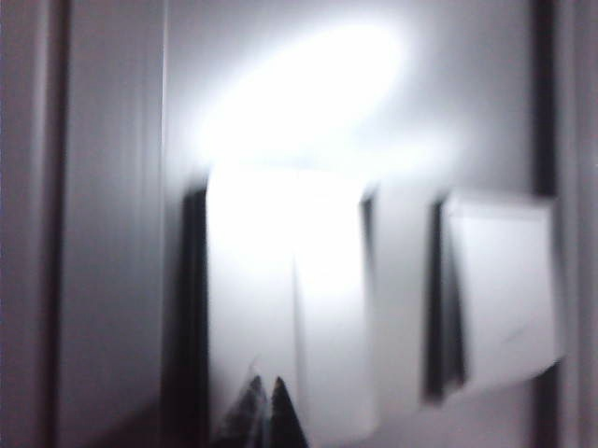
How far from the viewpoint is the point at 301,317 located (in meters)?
0.138

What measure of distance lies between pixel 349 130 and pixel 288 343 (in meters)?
0.083

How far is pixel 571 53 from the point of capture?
0.242 meters

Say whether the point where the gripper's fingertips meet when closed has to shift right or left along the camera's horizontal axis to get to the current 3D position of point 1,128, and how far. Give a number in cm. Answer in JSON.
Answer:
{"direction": "left", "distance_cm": 5.8}

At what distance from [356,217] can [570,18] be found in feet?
0.648

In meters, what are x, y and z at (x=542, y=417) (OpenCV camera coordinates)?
(0.129, 0.106, 0.233)

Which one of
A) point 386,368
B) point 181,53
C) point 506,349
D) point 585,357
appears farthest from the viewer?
point 585,357

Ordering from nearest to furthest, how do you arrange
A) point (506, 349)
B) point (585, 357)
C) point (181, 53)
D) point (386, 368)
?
point (181, 53), point (386, 368), point (506, 349), point (585, 357)

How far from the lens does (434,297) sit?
18.0 centimetres

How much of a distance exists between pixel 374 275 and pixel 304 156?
0.170 feet

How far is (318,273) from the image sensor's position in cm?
14.3

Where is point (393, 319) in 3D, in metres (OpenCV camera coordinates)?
(0.034, 0.037, 0.165)

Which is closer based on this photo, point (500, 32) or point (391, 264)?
point (391, 264)

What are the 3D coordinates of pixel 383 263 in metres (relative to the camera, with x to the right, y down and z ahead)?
(0.030, 0.015, 0.164)

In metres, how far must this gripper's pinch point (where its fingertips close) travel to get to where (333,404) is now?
0.057

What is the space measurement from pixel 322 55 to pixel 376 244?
7.4 cm

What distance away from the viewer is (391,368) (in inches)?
6.45

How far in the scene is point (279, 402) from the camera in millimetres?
85

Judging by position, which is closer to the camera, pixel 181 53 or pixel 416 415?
pixel 181 53

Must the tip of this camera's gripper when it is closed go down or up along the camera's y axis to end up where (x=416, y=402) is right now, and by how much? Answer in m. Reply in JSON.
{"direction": "down", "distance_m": 0.034}

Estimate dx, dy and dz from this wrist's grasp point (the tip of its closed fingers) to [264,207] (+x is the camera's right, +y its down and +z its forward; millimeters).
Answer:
(-4, -43, 38)

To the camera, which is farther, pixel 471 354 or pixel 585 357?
pixel 585 357

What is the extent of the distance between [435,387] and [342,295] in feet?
0.216

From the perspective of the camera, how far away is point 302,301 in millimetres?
139

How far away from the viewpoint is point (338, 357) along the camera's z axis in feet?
0.481

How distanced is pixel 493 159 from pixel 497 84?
40 millimetres

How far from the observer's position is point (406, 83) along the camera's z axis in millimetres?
184
